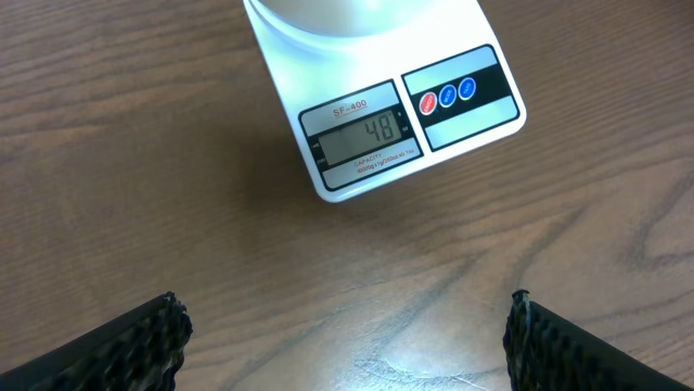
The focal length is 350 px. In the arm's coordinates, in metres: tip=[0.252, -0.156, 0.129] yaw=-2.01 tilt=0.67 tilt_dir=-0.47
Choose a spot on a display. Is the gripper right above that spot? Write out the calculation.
Display: pixel (372, 131)
Spot straight below the gripper: (340, 292)
Offset right in the picture ≈ 0.019 m
Offset up in the picture ≈ 0.102 m
Picture right, in the arm's axes = (cos(yaw), sin(yaw)) = (cos(-2.01), sin(-2.01)) = (-0.425, -0.905)
Picture up, in the arm's axes = (-sin(yaw), cos(yaw)) = (0.905, -0.425)
Move = offset right × picture right + offset up × picture up = 0.019 × (-0.425, -0.905) + 0.102 × (0.905, -0.425) = (0.084, -0.061) m
Target = tip + move = (0.252, -0.156) + (0.084, -0.061) = (0.336, -0.217) m
Length of the move = √(0.084² + (-0.061)²) = 0.104 m
Lined up (within 0.02 m)? 0.104 ≥ 0.02, so no
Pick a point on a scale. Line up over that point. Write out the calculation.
Scale: pixel (401, 97)
Spot straight below the gripper: (340, 292)
Offset right in the picture ≈ 0.038 m
Offset up in the picture ≈ 0.125 m
Picture right, in the arm's axes = (cos(yaw), sin(yaw)) = (cos(-2.01), sin(-2.01)) = (-0.425, -0.905)
Picture up, in the arm's axes = (-sin(yaw), cos(yaw)) = (0.905, -0.425)
Move = offset right × picture right + offset up × picture up = 0.038 × (-0.425, -0.905) + 0.125 × (0.905, -0.425) = (0.097, -0.088) m
Target = tip + move = (0.252, -0.156) + (0.097, -0.088) = (0.349, -0.244) m
Length of the move = √(0.097² + (-0.088)²) = 0.131 m
Lined up already (within 0.02 m)? 0.131 ≥ 0.02, so no
